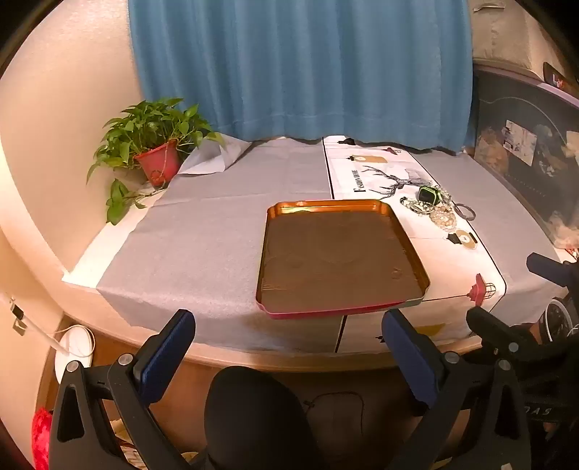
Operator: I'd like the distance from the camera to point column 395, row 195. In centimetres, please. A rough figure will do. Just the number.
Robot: 49
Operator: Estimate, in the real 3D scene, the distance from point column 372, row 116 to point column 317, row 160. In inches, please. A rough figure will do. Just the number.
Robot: 10
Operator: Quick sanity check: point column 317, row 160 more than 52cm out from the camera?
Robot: yes
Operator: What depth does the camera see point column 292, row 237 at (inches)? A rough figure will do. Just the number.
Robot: 16
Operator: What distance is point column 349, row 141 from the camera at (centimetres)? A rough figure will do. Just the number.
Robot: 78
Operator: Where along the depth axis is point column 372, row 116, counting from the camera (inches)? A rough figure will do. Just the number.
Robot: 25
